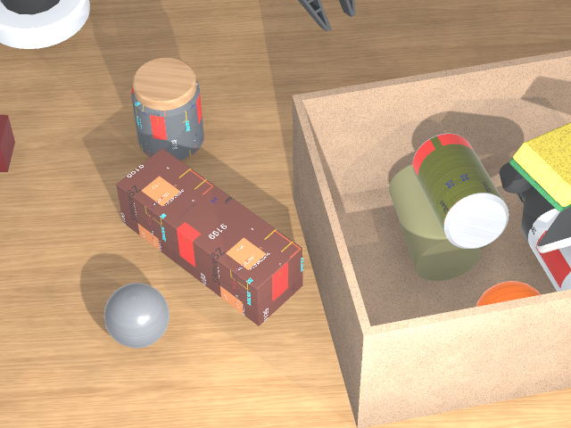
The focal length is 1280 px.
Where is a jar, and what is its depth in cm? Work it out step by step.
Pixel: (168, 108)
Opposite edges: (162, 58), (171, 154)
Apparent size = sqrt((171 - 162)^2 + (154 - 58)^2) = 96 px
Real size ≈ 10.9 cm
Distance from the camera = focal length * real size / apparent size = 1280 * 10.9 / 96 = 145.3 cm
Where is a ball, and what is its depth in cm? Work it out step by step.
Pixel: (136, 315)
Opposite edges: (113, 292), (159, 338)
Apparent size = sqrt((159 - 113)^2 + (338 - 292)^2) = 65 px
Real size ≈ 6.5 cm
Distance from the camera = focal length * real size / apparent size = 1280 * 6.5 / 65 = 128.0 cm
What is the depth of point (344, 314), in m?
1.220
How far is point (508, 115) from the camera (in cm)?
140.1
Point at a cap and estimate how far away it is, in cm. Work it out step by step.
Pixel: (513, 180)
Opposite edges: (500, 169), (522, 191)
Apparent size = sqrt((522 - 500)^2 + (191 - 169)^2) = 31 px
Real size ≈ 3.4 cm
Distance from the camera = focal length * real size / apparent size = 1280 * 3.4 / 31 = 140.4 cm
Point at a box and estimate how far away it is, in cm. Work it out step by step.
Pixel: (211, 235)
Opposite edges: (131, 173), (291, 295)
Apparent size = sqrt((291 - 131)^2 + (295 - 173)^2) = 201 px
Real size ≈ 21.8 cm
Distance from the camera = focal length * real size / apparent size = 1280 * 21.8 / 201 = 138.8 cm
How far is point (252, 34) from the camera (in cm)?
161.6
